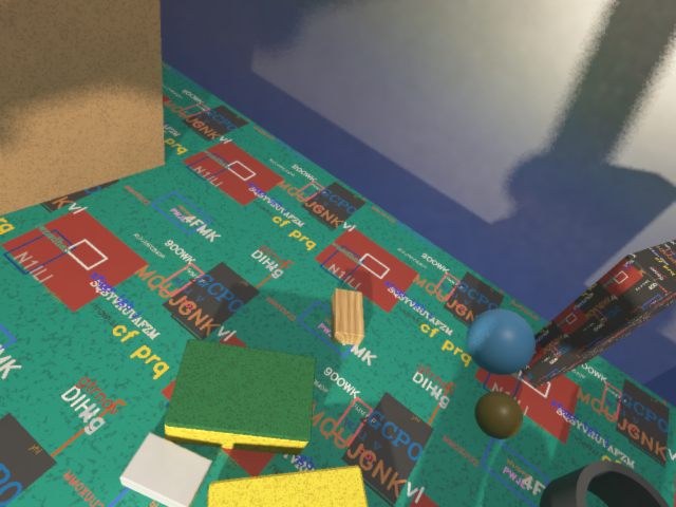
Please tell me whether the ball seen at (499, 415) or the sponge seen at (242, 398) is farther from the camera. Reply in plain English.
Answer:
The ball sits farther back.
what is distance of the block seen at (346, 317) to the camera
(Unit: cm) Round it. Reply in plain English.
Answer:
About 42 cm from the camera.
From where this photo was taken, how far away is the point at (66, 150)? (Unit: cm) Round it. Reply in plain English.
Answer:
About 42 cm from the camera.
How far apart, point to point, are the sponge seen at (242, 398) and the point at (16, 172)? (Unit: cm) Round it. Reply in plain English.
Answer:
It comes to 30 cm.
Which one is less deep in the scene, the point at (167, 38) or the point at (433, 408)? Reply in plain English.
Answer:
That would be the point at (433, 408).
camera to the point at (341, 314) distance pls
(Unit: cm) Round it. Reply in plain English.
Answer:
It's 42 cm away.
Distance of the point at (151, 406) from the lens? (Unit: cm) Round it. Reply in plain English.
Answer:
Somewhere near 34 cm.
